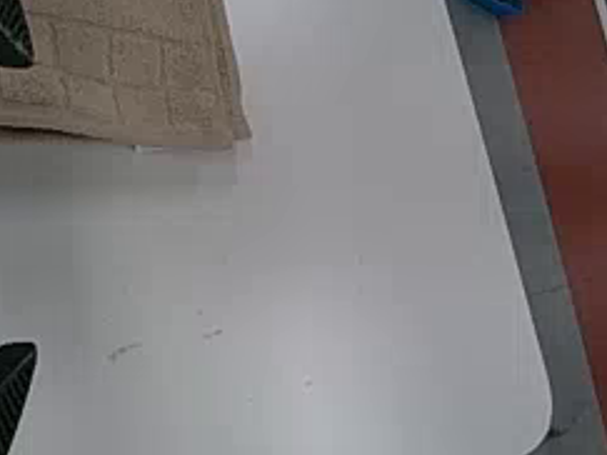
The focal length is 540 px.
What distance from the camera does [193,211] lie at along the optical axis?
11.22 inches

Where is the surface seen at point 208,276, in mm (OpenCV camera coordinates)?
(-50, 25, 283)

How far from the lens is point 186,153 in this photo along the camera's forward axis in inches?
11.37

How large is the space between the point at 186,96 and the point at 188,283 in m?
0.102

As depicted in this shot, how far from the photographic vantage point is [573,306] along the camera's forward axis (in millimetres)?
1992

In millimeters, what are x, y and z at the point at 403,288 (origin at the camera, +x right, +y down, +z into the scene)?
(64, 40, 366)

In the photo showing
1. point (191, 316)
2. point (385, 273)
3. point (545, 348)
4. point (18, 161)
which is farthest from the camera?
point (545, 348)

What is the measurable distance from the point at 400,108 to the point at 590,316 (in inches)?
76.52

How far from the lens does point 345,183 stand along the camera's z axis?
13.90 inches

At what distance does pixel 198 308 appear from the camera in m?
0.277

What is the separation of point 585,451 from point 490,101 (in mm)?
1192

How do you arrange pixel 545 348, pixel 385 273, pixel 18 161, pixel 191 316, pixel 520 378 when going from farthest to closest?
pixel 545 348, pixel 520 378, pixel 385 273, pixel 191 316, pixel 18 161

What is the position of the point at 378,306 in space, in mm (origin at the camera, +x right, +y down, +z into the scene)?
(46, 49, 350)

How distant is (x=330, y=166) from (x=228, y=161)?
0.074 metres

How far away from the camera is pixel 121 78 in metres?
0.271

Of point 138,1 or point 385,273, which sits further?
point 385,273

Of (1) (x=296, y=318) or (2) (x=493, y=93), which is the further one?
(2) (x=493, y=93)

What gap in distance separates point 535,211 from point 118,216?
6.360ft

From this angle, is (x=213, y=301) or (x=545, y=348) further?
(x=545, y=348)

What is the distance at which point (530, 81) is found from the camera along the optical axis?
2.148 m

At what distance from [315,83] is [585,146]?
225.2cm

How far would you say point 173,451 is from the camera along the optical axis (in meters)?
0.256

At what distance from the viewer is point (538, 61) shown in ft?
7.258
